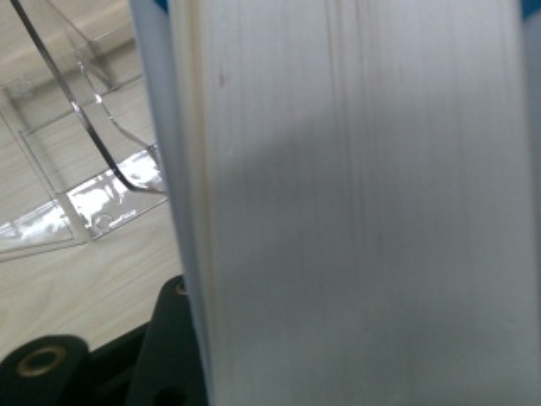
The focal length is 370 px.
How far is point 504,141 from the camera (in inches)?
2.11

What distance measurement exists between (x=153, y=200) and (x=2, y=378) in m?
0.25

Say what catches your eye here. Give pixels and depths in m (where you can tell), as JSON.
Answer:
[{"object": "clear stand", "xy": [51, 170]}, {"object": "book", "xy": [364, 210], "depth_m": 0.056}]

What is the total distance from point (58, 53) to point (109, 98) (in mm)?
51

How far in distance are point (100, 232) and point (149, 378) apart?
10.62 inches

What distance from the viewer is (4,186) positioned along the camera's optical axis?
29.8cm

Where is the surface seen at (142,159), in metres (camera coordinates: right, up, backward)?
(-0.106, 0.036, -0.306)

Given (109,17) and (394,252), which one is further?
(109,17)

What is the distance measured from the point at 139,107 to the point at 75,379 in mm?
278

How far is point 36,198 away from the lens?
30.0 centimetres

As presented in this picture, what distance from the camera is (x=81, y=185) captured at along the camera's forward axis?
11.93 inches

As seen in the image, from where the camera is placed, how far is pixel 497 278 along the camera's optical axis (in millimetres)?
55

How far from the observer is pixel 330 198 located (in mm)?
56

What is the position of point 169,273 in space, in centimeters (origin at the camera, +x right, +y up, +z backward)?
(-8.4, -5.9, -30.8)

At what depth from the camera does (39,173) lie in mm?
300

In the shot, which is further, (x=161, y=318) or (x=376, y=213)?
(x=161, y=318)

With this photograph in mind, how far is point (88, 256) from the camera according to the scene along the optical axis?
303mm

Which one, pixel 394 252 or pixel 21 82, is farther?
pixel 21 82
